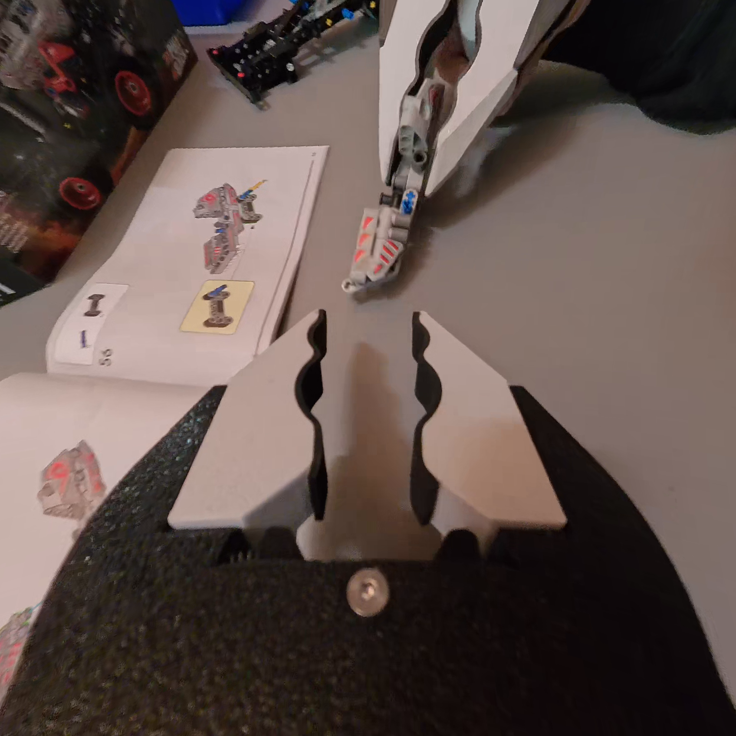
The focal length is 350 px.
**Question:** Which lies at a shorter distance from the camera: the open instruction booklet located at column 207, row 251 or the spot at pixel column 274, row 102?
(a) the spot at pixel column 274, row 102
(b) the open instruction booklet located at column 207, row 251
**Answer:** b

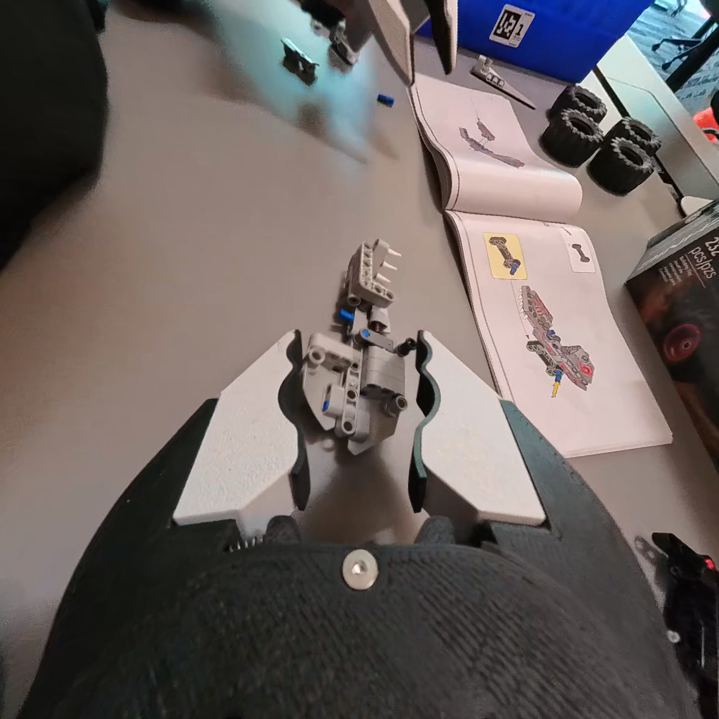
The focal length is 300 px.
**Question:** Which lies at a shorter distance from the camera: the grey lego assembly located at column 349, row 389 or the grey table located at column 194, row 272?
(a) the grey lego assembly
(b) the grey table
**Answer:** a

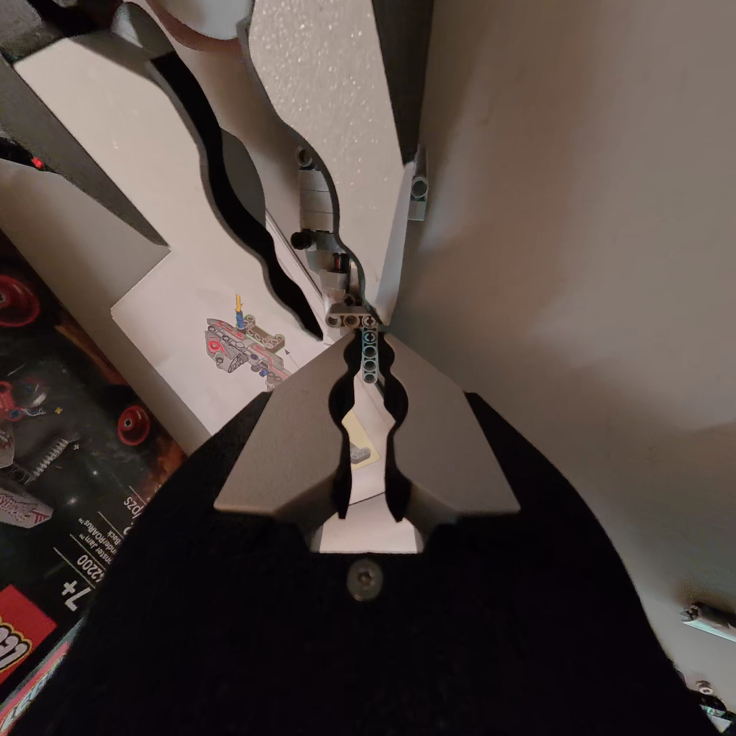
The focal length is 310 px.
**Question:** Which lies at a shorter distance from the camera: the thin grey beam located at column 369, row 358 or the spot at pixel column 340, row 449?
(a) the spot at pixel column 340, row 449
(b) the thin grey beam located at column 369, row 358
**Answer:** a

